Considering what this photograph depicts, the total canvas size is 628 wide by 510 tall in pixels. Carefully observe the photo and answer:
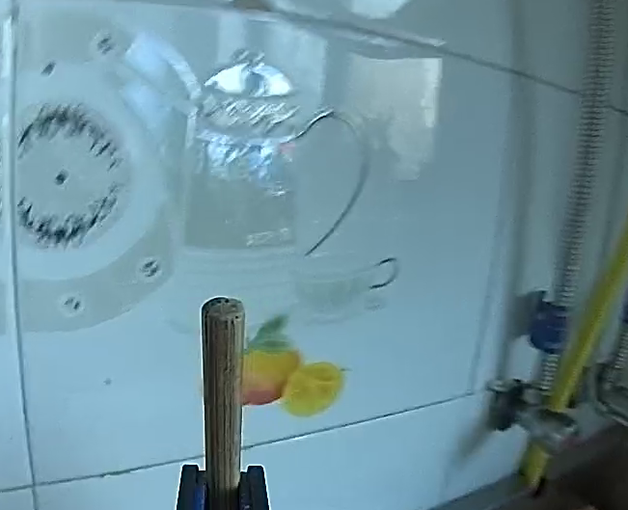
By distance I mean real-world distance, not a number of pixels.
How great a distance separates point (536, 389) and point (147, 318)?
325 millimetres

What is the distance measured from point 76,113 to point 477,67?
262mm

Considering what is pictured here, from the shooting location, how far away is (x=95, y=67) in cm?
24.9

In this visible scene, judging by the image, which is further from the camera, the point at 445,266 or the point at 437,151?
the point at 445,266

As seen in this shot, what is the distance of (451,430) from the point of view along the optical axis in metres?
0.458

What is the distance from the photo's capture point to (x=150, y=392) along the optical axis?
0.302 metres

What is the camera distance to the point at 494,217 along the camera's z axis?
16.58 inches

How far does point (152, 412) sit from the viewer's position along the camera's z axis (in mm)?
305

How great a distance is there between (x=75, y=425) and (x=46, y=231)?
0.342ft

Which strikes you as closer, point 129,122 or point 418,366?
point 129,122

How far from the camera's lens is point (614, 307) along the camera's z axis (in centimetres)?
52.1

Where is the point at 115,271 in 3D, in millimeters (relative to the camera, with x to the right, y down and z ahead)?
(-96, 7, 276)

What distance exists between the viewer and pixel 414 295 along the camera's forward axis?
1.291ft

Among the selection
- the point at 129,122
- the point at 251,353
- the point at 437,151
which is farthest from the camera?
the point at 437,151

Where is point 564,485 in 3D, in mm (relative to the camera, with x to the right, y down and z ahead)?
(276, 233, 561)

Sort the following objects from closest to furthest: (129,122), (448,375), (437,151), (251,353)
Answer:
(129,122)
(251,353)
(437,151)
(448,375)

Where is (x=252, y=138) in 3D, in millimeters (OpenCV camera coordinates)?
(-31, -60, 302)

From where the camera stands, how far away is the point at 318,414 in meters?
0.372

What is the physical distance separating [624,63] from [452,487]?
420mm

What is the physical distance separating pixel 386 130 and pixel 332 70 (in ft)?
0.169

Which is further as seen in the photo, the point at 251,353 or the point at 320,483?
the point at 320,483

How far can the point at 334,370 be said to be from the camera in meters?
0.370

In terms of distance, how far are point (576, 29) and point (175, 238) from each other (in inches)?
14.61
